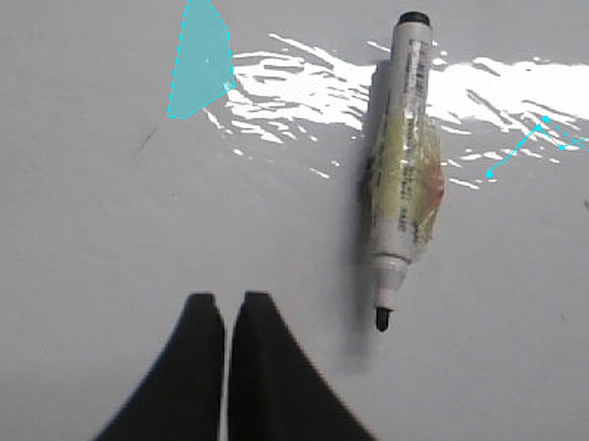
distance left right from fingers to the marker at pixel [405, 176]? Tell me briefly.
Approximately 6.8 cm to the right.

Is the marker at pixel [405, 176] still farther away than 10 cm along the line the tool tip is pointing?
yep

